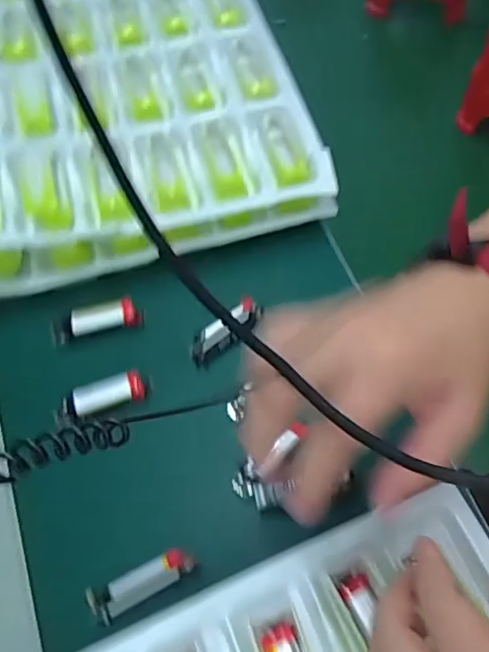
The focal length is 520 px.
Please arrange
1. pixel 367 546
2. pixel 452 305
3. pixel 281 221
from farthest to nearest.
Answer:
pixel 281 221
pixel 367 546
pixel 452 305

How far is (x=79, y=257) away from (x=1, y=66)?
0.210 meters

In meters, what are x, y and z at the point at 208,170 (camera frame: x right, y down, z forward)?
(-0.018, -0.126, 0.489)

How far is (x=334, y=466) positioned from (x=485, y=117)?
171.4cm

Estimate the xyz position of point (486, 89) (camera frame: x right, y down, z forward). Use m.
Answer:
(0.746, -0.695, 1.549)

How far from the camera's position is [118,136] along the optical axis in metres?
0.527

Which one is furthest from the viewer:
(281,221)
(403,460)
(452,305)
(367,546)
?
(281,221)

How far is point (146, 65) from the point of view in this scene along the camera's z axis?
0.588 m

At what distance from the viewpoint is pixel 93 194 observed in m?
0.498

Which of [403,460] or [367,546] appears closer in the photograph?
[403,460]

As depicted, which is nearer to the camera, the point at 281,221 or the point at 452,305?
the point at 452,305

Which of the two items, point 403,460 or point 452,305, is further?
point 452,305

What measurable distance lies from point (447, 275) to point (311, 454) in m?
0.122

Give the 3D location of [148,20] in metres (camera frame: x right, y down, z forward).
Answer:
(-0.078, -0.301, 0.626)

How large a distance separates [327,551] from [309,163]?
334 millimetres

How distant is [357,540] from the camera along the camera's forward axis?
293mm

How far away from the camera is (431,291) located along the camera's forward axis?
0.265 metres

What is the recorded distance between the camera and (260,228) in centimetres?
48.4

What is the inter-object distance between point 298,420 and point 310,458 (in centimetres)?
1.8

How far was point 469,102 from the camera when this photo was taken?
5.205ft

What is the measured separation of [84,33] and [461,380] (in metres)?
0.546

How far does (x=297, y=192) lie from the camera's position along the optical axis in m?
0.464

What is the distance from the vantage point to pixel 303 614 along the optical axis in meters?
0.279
